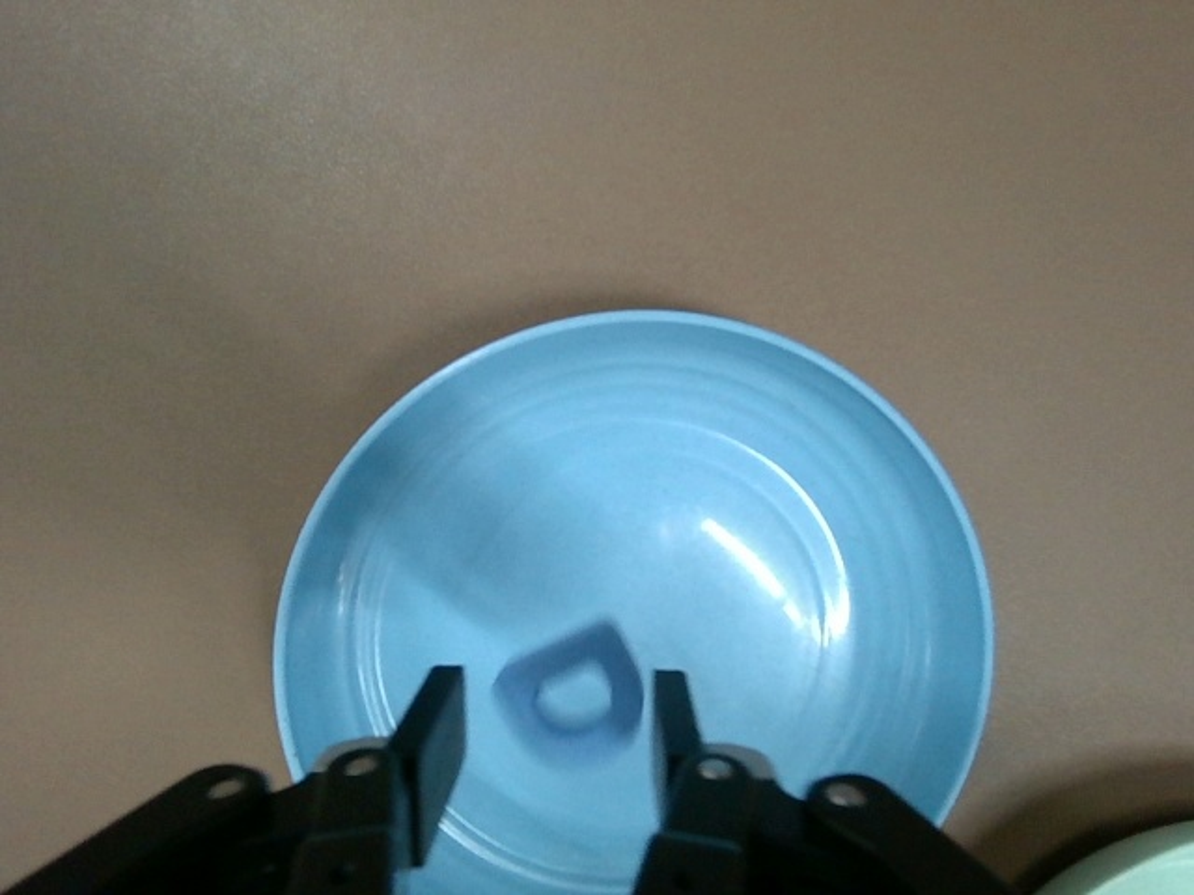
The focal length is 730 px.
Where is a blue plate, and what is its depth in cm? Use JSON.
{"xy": [620, 495], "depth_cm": 21.0}
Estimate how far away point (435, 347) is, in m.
0.207
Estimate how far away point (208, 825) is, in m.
0.100
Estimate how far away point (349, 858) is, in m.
0.087
